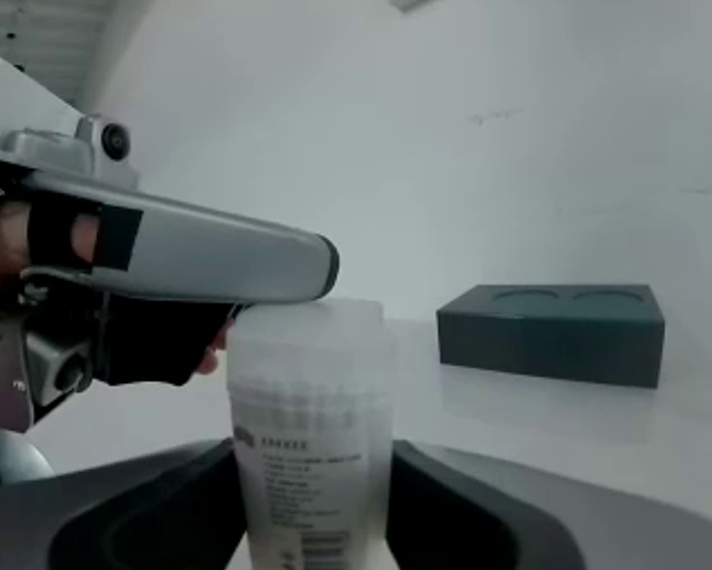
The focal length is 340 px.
Question: What's the distance to the bar code at pixel 324,559 from the camera position?
1. 1.5in
2. 3.2in
3. 0.7in
Answer: 2.

Question: Say whether the point at 131,122 sits closer to the lens than the cotton swab container at pixel 308,443 does.
1. Yes
2. No
Answer: 2.

Question: The point at 162,272 or the point at 315,129: which one is nearer the camera?
1. the point at 315,129
2. the point at 162,272
Answer: 2.

Question: camera to the point at 34,59 distance pls
1. 27.7in
2. 55.1in
Answer: 2.

Question: In this picture, how far from the camera is the point at 360,497?
1. 2.2in
2. 6.8in
3. 4.6in
4. 3.2in
Answer: 4.

